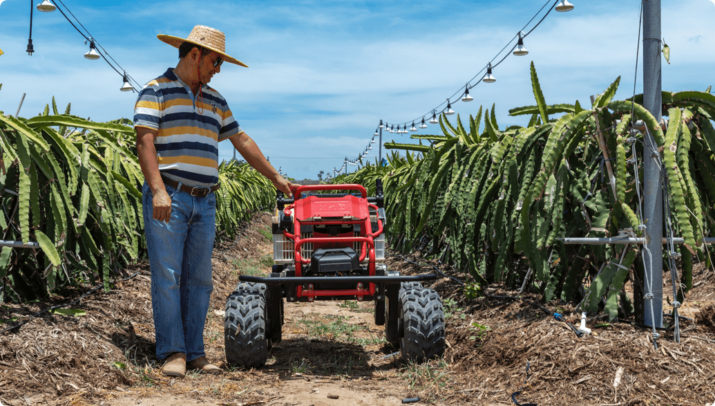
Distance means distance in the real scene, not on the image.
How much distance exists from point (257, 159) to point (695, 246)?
2942mm

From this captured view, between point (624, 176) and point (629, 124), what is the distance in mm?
412

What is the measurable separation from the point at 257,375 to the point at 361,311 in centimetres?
254

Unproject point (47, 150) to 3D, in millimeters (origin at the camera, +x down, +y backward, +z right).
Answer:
(-379, -3893, -2239)

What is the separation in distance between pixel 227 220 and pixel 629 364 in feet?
26.9

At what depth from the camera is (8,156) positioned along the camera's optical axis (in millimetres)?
3725

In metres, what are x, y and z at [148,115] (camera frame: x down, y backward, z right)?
(-0.56, -3.41, -1.32)

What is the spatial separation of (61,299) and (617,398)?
13.2ft

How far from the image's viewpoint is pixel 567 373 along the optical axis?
9.93 feet

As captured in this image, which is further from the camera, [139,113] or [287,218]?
[287,218]

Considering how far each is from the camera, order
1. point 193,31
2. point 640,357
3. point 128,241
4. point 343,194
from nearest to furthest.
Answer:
1. point 640,357
2. point 193,31
3. point 343,194
4. point 128,241

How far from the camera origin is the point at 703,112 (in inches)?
139

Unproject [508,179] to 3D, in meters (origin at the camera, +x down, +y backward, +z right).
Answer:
(-0.20, -4.61, 1.29)

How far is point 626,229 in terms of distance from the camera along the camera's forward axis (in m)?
3.50

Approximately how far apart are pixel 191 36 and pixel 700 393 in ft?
11.8

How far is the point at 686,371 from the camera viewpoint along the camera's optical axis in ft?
9.58

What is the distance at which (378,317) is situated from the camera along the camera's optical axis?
4438 mm

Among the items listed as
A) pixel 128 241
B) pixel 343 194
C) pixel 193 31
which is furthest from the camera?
pixel 128 241

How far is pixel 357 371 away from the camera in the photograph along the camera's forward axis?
379 cm

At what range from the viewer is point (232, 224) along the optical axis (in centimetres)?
1139

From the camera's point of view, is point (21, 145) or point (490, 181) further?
point (490, 181)

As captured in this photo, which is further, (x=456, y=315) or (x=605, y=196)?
(x=456, y=315)

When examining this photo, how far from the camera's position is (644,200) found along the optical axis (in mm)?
3479
